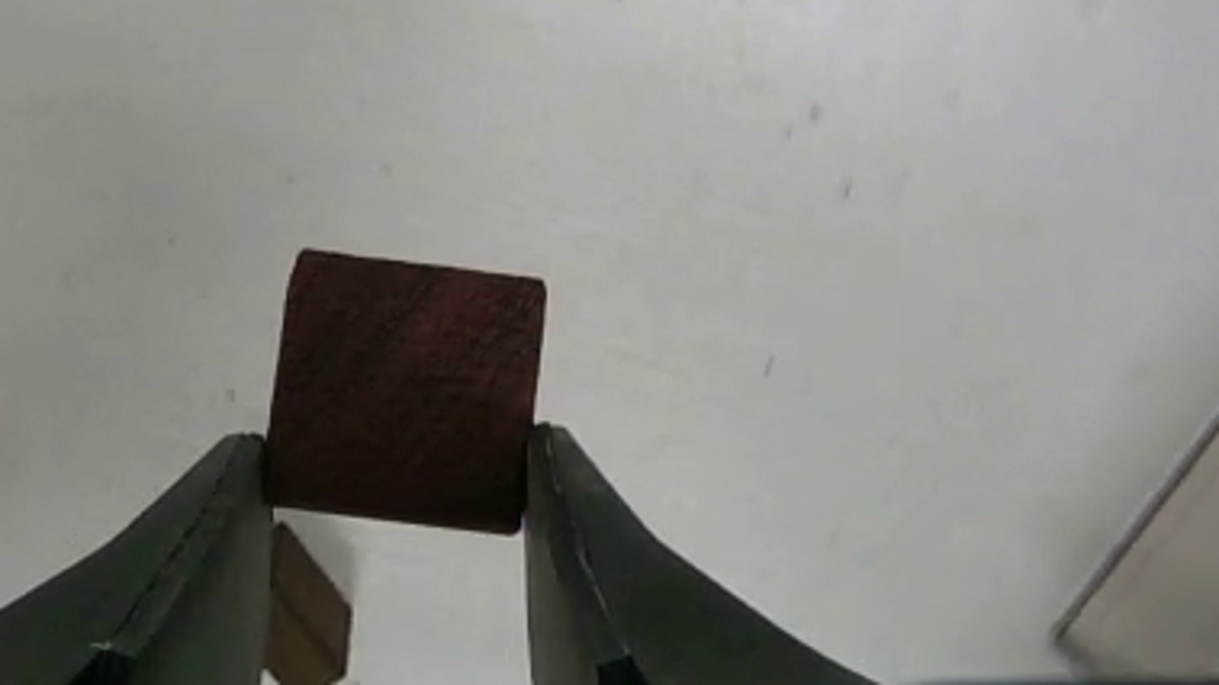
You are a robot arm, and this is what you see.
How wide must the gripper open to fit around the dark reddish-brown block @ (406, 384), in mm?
29 mm.
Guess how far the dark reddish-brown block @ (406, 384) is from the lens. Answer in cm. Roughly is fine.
14 cm.
